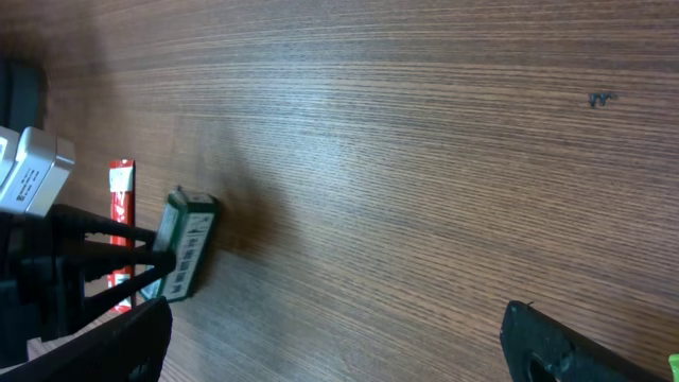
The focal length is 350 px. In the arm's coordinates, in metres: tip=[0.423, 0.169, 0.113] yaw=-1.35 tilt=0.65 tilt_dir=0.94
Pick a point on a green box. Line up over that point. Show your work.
Green box: at (189, 213)
Going straight down, the gripper lands at: (430, 257)
Offset right in the image ≈ -0.178 m
Offset up in the image ≈ 0.025 m
Image right, in the arm's axes = (cos(yaw), sin(yaw)) = (cos(-1.35), sin(-1.35)) = (0.219, -0.976)
Image up, in the arm's axes = (-sin(yaw), cos(yaw)) = (0.976, 0.219)
Move = offset right · image right + offset up · image up = -0.178 · (0.219, -0.976) + 0.025 · (0.976, 0.219) = (-0.015, 0.179) m
Goal = tip + move = (0.423, 0.169) + (-0.015, 0.179) = (0.408, 0.348) m
Length of the move = √((-0.015)² + 0.179²) = 0.180 m
Lined up to begin with (within 0.02 m)? 0.180 ≥ 0.02, so no
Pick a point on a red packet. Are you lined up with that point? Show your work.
Red packet: at (121, 168)
Going straight down, the gripper lands at: (430, 257)
Offset right in the image ≈ -0.311 m
Offset up in the image ≈ 0.069 m
Image right, in the arm's axes = (cos(yaw), sin(yaw)) = (cos(-1.35), sin(-1.35)) = (0.219, -0.976)
Image up, in the arm's axes = (-sin(yaw), cos(yaw)) = (0.976, 0.219)
Move = offset right · image right + offset up · image up = -0.311 · (0.219, -0.976) + 0.069 · (0.976, 0.219) = (-0.001, 0.319) m
Goal = tip + move = (0.423, 0.169) + (-0.001, 0.319) = (0.422, 0.488) m
Length of the move = √((-0.001)² + 0.319²) = 0.319 m
Lined up (within 0.02 m)? 0.319 ≥ 0.02, so no
